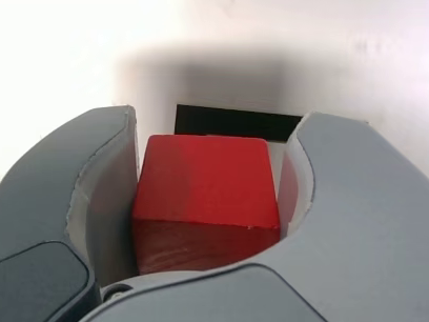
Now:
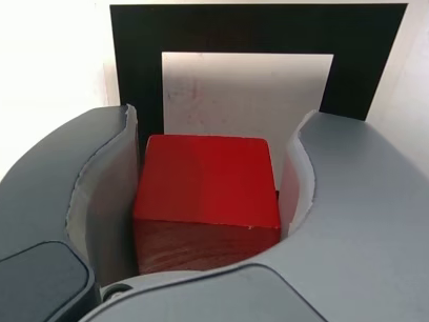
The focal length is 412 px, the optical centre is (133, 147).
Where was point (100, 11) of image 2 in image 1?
[170, 108]
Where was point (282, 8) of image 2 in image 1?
[291, 119]
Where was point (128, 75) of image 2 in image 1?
hidden
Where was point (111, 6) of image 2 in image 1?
[179, 106]
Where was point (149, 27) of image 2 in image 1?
[202, 121]
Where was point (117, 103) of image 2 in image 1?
hidden
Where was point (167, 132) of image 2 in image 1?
hidden
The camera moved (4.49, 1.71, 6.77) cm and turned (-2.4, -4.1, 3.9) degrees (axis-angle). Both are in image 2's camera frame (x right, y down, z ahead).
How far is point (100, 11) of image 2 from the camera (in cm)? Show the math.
Same point in image 1: (170, 108)
Lens distortion: small
Corrected for the turn = (170, 108) rotated by (2.4, 4.1, -3.9) degrees = (197, 87)
Shift in x = 197 - 100 = 97 px
Pixels from centre = 197 - 133 = 64 px
Depth = (focal length * move right - pixels from centre * move ahead) / shift = (412 * 4.49 - 64 * 6.77) / 97 = (1849.88 - 433.28) / 97 = 1416.6 / 97 = 14.6 cm
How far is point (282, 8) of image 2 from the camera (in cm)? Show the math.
Same point in image 1: (291, 119)
Lens distortion: small
Corrected for the turn = (291, 119) rotated by (2.4, 4.1, -3.9) degrees = (324, 88)
Shift in y = 88 - 8 = 80 px
Pixels from centre = 88 - 147 = -59 px
Depth = (focal length * move down - pixels from centre * move ahead) / shift = (412 * 1.71 - (-59) * 6.77) / 80 = (704.52 - (-399.43)) / 80 = 1103.95 / 80 = 13.8 cm
